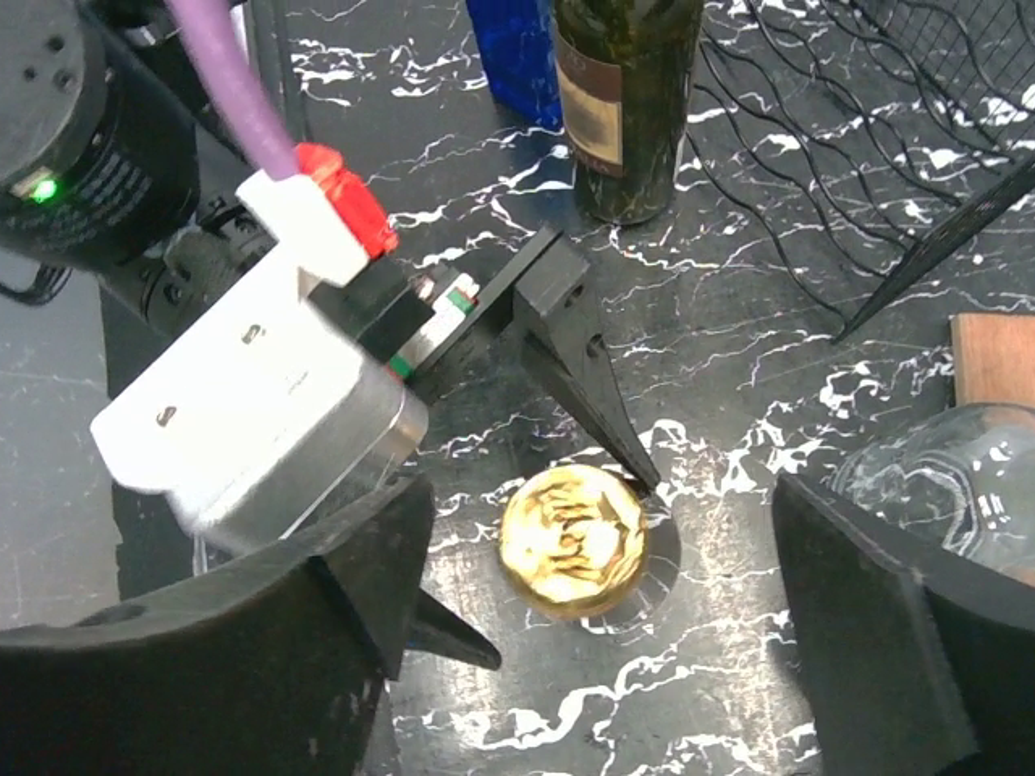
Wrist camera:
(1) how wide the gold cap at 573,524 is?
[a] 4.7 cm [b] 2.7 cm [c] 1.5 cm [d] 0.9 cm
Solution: b
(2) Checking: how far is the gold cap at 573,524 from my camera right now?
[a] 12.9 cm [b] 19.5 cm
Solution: a
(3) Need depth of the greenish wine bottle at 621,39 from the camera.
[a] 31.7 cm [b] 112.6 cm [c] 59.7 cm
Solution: a
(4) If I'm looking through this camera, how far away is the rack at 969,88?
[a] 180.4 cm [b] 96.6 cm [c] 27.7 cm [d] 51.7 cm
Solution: d
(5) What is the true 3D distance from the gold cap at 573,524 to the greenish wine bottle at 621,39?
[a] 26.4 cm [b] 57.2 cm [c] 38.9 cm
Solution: a
